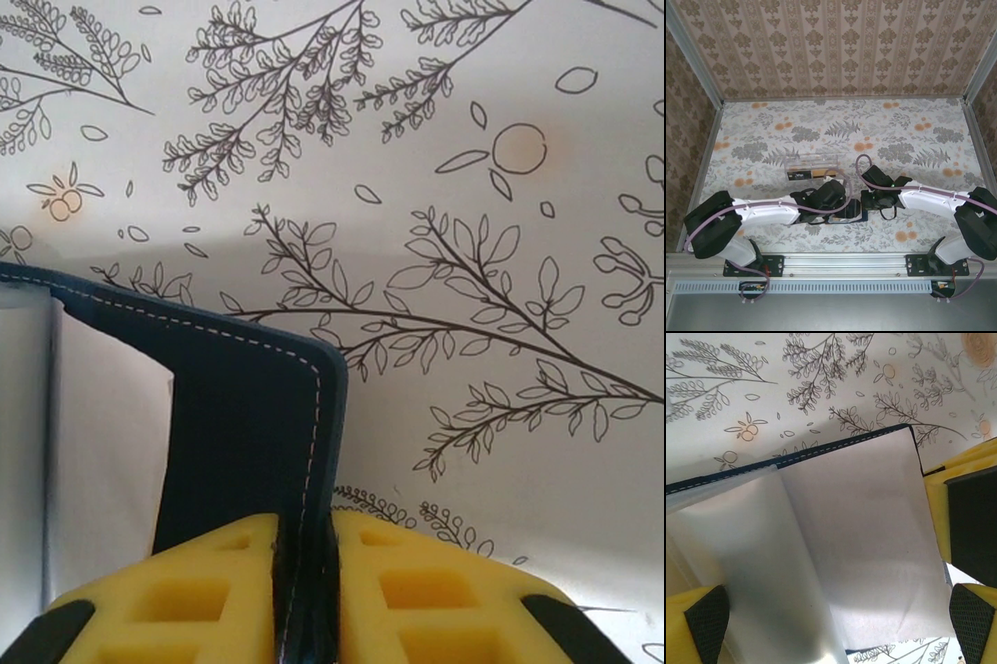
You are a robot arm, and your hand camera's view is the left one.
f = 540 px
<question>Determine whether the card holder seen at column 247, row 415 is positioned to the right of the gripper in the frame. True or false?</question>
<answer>False</answer>
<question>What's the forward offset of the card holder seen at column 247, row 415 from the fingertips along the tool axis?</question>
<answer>Roughly 2 cm</answer>
